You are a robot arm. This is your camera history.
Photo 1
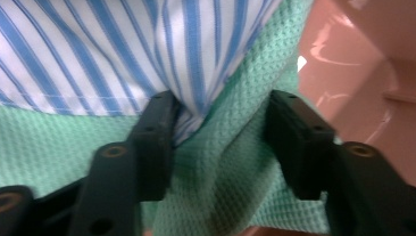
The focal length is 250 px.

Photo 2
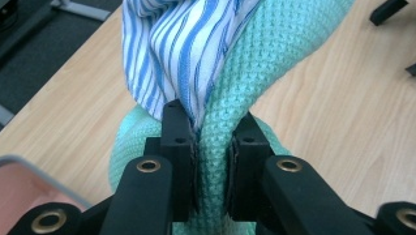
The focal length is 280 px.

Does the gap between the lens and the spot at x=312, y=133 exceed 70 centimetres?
No.
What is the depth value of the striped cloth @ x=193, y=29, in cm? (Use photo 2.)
9.7
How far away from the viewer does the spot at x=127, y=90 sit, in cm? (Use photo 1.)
9.5
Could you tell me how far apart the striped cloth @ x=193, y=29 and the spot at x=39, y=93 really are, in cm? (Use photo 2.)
43.4
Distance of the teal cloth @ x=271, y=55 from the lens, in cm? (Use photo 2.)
9.3
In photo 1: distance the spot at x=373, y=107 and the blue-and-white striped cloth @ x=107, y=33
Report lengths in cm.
12.2
